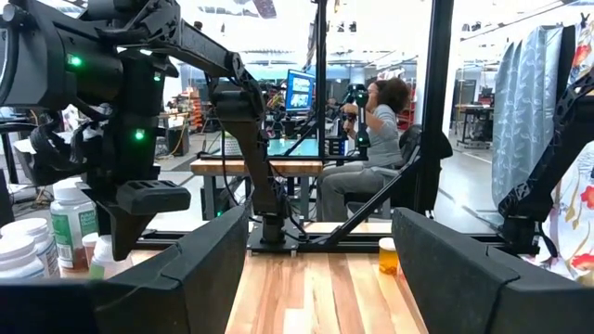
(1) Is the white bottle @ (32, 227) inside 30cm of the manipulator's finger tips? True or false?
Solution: false
